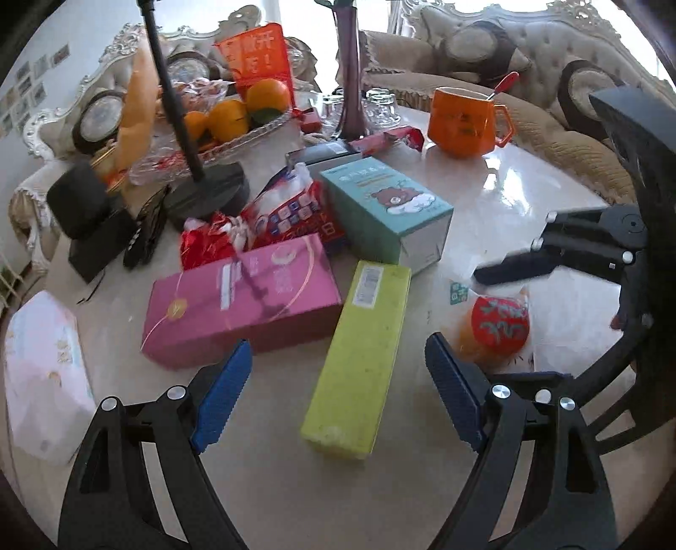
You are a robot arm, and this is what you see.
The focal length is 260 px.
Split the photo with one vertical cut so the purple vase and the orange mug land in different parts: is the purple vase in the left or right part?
left
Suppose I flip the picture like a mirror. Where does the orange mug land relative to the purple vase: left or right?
left
